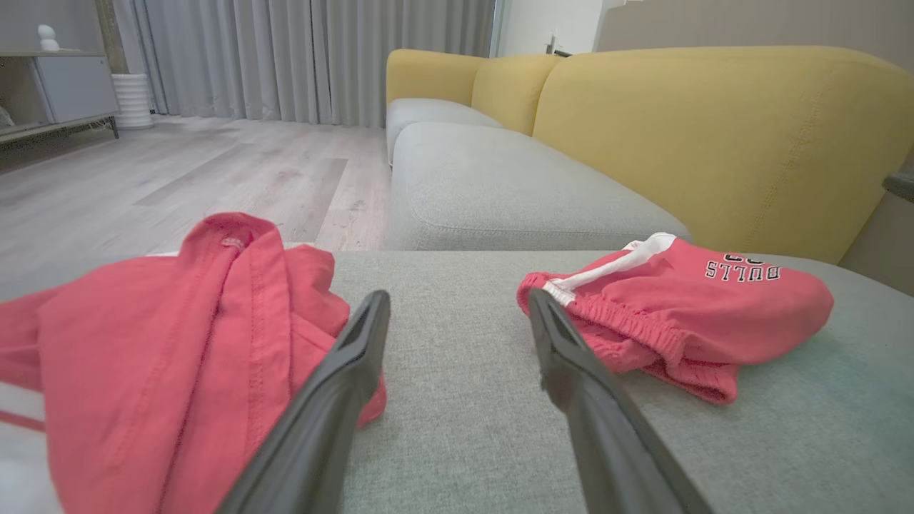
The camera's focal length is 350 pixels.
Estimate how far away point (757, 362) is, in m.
0.219
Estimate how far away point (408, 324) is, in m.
0.248
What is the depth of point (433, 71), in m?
2.433
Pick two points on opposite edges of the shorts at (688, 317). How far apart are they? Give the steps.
True size ≈ 19.4 cm
Opposite edges: (529, 273), (793, 347)
Size in pixels = √((793 − 529)² + (347 − 273)²) = 274 px
